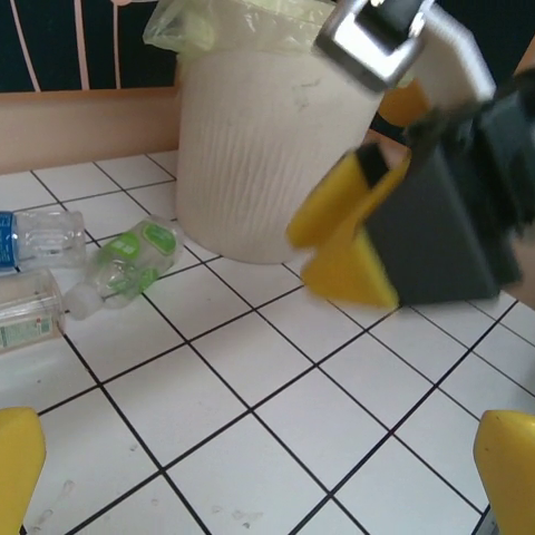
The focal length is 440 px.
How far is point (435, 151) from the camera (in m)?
0.144
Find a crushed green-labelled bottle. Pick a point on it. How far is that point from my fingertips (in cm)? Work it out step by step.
Where the fingertips would meet: pixel (259, 430), depth: about 9.4 cm
Crushed green-labelled bottle: pixel (142, 253), depth: about 47.8 cm
Forward = object depth - fingertip depth = 47.8 - 9.4 = 38.4 cm
Right of the fingertips: about -12.2 cm
Down from the fingertips: about -5.2 cm
Total distance = sqrt(forward^2 + right^2 + down^2) = sqrt(38.4^2 + (-12.2)^2 + (-5.2)^2) = 40.6 cm
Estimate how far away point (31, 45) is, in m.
0.577
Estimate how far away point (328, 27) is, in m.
0.180
